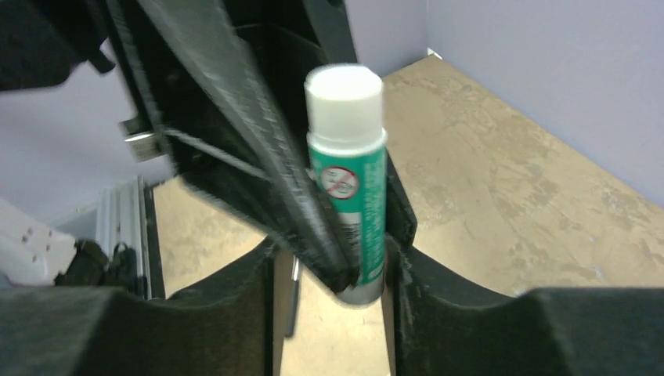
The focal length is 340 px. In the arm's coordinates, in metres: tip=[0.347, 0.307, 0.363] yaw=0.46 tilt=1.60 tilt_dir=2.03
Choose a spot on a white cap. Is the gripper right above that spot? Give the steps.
White cap: pixel (342, 85)
Going straight down, the gripper lands at: (333, 252)
Gap right in the picture ≈ 0.020 m
Gap up in the picture ≈ -0.014 m (measured parallel to the ground, though from here the point appears above the landing spot)
Picture right, in the arm's axes = (cos(yaw), sin(yaw)) = (cos(0.46), sin(0.46)) = (0.896, 0.444)
Picture up, in the arm's axes = (-sin(yaw), cos(yaw)) = (-0.444, 0.896)
Move = gap right · picture right + gap up · picture up = 0.020 · (0.896, 0.444) + (-0.014) · (-0.444, 0.896) = (0.024, -0.004) m
Target = tip + move = (0.347, 0.307) + (0.024, -0.004) = (0.371, 0.303) m
Distance to move = √(0.024² + (-0.004)²) = 0.024 m
Lined up (within 0.02 m)? 0.024 ≥ 0.02, so no
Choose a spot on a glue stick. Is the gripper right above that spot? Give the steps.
Glue stick: pixel (347, 137)
Going straight down, the gripper lands at: (333, 252)
Gap right in the picture ≈ 0.018 m
Gap up in the picture ≈ -0.020 m (measured parallel to the ground, though from here the point appears above the landing spot)
Picture right, in the arm's axes = (cos(yaw), sin(yaw)) = (cos(0.46), sin(0.46)) = (0.896, 0.444)
Picture up, in the arm's axes = (-sin(yaw), cos(yaw)) = (-0.444, 0.896)
Move = gap right · picture right + gap up · picture up = 0.018 · (0.896, 0.444) + (-0.020) · (-0.444, 0.896) = (0.025, -0.010) m
Target = tip + move = (0.347, 0.307) + (0.025, -0.010) = (0.372, 0.297) m
Distance to move = √(0.025² + (-0.010)²) = 0.027 m
Lined up (within 0.02 m)? 0.027 ≥ 0.02, so no
